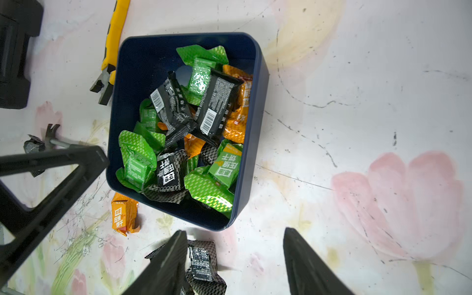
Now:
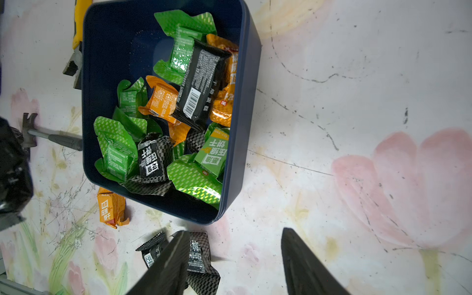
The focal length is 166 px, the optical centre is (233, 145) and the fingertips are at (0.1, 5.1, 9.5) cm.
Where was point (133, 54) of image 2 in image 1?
[155, 77]
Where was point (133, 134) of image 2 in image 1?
[152, 147]
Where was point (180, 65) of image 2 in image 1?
[197, 89]
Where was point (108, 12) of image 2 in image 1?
[139, 43]
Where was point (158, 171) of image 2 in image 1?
[174, 181]
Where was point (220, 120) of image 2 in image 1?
[232, 136]
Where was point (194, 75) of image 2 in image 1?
[211, 98]
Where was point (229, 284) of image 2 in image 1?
[235, 294]
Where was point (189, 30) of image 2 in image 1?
[205, 59]
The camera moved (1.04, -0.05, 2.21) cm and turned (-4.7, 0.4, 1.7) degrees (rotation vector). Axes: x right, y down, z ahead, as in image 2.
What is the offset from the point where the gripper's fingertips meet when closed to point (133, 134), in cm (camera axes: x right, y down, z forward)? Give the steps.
Same point in image 1: (152, 147)
Lens distortion: small
Without the rotation = (152, 147) rotated by (4.7, -0.4, -1.7) degrees = (150, 136)
Shift in x = 150 - 133 = 17 px
Pixels from centre = 150 - 233 = -83 px
Depth = (focal length · move right - pixels from centre · move ahead) / shift = (166 · 1.04 - (-83) · 2.21) / 17 = (172.64 - (-183.43)) / 17 = 356.07 / 17 = 20.9 cm
Right of the camera ≈ -12.7 cm
Down from the camera ≈ -1.2 cm
Offset = (right, down, depth) - fingertips = (-12.7, -1.2, 20.9) - (0.1, 5.1, 9.5) = (-12.8, -6.3, 11.4) cm
Is that point where the fingertips would close? no
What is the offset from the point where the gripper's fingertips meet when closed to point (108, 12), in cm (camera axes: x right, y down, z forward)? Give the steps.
Same point in image 1: (139, 43)
Lens distortion: small, but non-square pixels can throw off triangulation
Estimated depth ≈ 17.8 cm
Right of the camera ≈ -13.5 cm
Down from the camera ≈ -13.4 cm
Offset = (right, down, depth) - fingertips = (-13.5, -13.4, 17.8) - (0.1, 5.1, 9.5) = (-13.6, -18.5, 8.3) cm
Is that point where the fingertips would close? no
